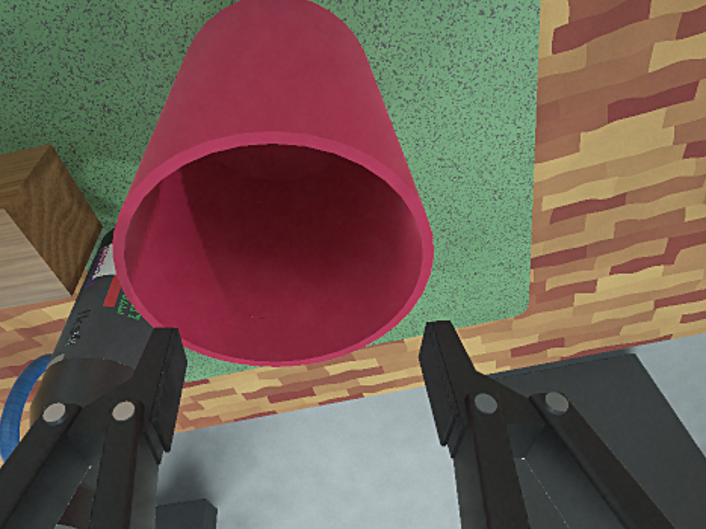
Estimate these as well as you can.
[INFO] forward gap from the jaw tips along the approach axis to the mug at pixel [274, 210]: 101 millimetres
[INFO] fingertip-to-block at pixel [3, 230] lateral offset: 123 millimetres left
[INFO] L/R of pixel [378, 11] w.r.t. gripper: Right
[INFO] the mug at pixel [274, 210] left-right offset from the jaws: 11 millimetres left
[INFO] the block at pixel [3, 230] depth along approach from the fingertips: 76 millimetres
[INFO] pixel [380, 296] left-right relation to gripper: Right
